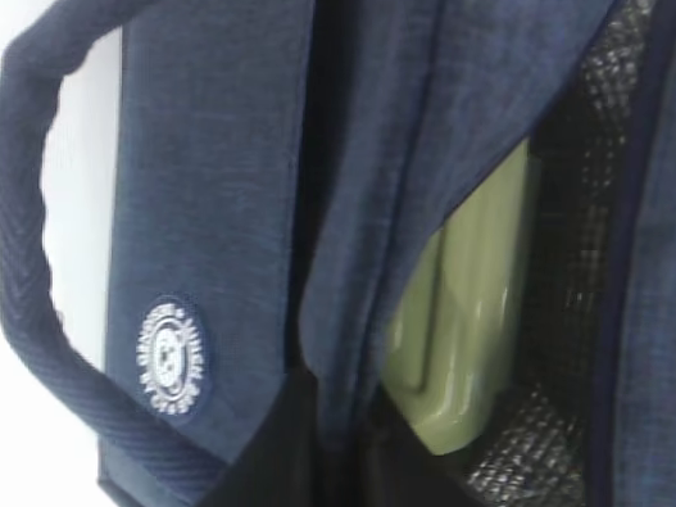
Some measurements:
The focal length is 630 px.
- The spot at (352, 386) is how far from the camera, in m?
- Its depth is about 0.106 m.
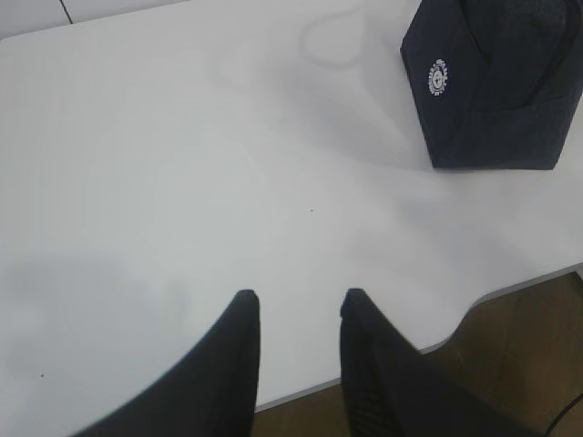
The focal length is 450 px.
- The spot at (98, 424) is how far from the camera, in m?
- Its depth is about 0.063 m.
